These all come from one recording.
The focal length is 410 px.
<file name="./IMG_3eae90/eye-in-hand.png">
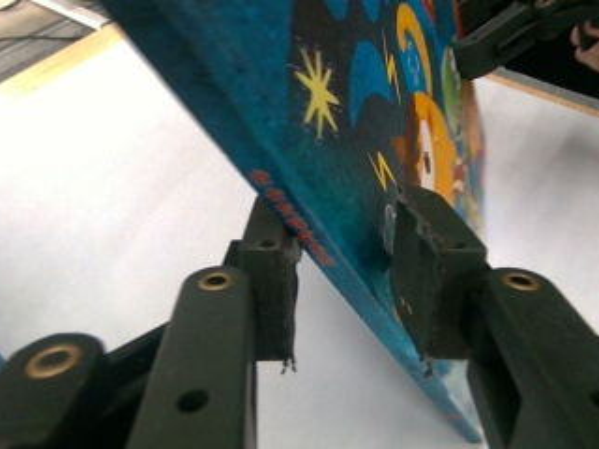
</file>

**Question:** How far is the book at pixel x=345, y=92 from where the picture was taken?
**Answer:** approx. 3.7 inches

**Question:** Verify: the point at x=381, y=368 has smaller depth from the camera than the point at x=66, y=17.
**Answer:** yes

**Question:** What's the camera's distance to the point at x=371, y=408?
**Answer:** approx. 8.1 inches

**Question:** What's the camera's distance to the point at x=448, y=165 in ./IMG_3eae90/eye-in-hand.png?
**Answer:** approx. 7.6 inches

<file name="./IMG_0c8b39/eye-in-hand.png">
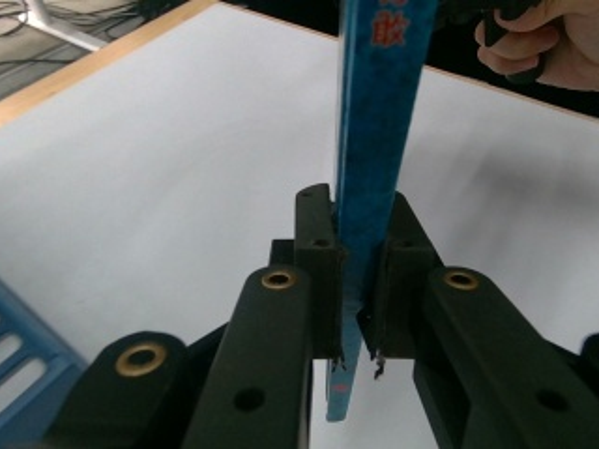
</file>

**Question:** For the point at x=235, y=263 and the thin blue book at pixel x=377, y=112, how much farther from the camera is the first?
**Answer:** approx. 8.2 inches

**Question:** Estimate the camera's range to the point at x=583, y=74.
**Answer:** approx. 9.7 inches

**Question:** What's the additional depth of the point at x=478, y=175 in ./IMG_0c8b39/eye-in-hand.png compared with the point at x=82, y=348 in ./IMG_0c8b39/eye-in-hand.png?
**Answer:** approx. 3.3 inches

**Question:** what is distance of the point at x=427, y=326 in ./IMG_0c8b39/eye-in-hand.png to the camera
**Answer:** approx. 3.2 inches

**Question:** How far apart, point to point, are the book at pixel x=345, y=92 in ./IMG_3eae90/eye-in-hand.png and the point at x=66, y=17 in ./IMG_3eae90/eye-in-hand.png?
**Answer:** approx. 84.4 inches

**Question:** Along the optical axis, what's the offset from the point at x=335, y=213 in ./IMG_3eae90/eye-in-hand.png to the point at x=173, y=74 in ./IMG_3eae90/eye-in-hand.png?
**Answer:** approx. -1.0 inches

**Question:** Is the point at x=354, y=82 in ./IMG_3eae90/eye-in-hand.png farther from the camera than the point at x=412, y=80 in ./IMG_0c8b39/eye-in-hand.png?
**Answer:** yes

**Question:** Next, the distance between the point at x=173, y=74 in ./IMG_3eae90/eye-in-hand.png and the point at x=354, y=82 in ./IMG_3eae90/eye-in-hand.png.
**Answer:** approx. 2.0 inches

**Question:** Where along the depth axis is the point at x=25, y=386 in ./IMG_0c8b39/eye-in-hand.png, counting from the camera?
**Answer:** approx. 8.9 inches

